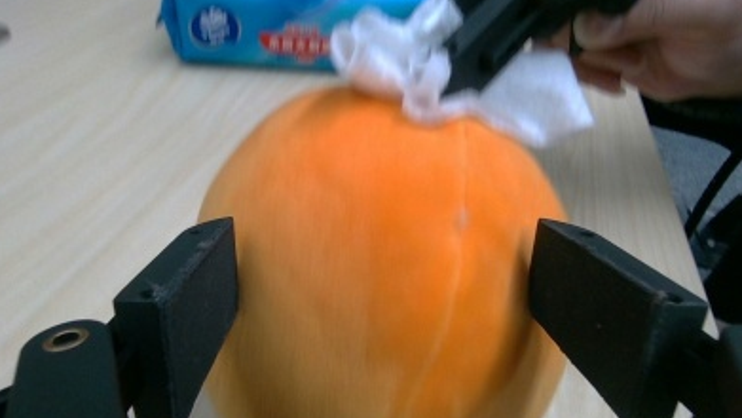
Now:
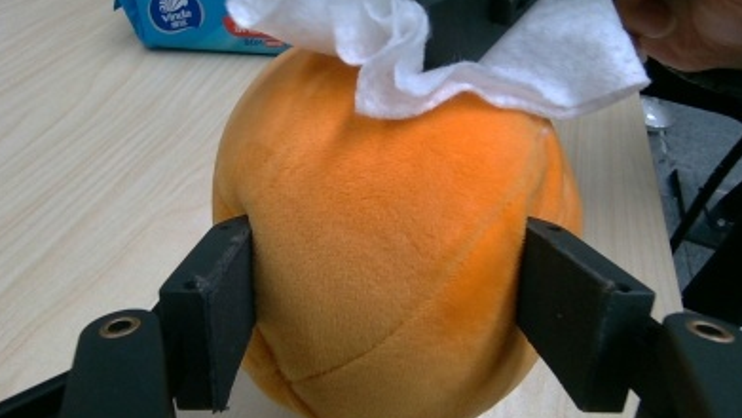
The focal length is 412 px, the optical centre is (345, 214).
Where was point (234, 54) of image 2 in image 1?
[265, 67]
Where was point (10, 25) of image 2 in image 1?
[51, 40]
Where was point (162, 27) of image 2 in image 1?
[200, 44]
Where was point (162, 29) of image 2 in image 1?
[200, 45]
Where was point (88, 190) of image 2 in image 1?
[139, 191]
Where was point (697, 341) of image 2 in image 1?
on the gripper
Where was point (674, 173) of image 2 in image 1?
hidden
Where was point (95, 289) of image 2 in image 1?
hidden
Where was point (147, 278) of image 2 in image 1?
hidden
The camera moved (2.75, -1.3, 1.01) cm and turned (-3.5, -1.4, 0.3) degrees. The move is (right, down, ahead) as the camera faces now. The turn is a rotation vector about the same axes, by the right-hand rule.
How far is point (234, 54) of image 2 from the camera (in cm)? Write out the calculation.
In image 1: (265, 67)
Lens distortion: small
With the camera's turn undone = (265, 67) rotated by (3.5, 1.4, -0.3) degrees = (273, 39)
Shift in x = 273 - 234 = 39 px
Pixels from centre = 273 - 345 = -72 px
Depth = (focal length * move right - pixels from centre * move ahead) / shift = (412 * 2.75 - (-72) * 1.01) / 39 = (1133 - (-72.72)) / 39 = 1205.72 / 39 = 30.9 cm
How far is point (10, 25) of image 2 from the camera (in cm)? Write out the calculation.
In image 1: (51, 40)
Lens distortion: small
With the camera's turn undone = (51, 40) rotated by (3.5, 1.4, -0.3) degrees = (57, 14)
Shift in x = 57 - 10 = 47 px
Pixels from centre = 57 - 345 = -288 px
Depth = (focal length * move right - pixels from centre * move ahead) / shift = (412 * 2.75 - (-288) * 1.01) / 47 = (1133 - (-290.88)) / 47 = 1423.88 / 47 = 30.3 cm
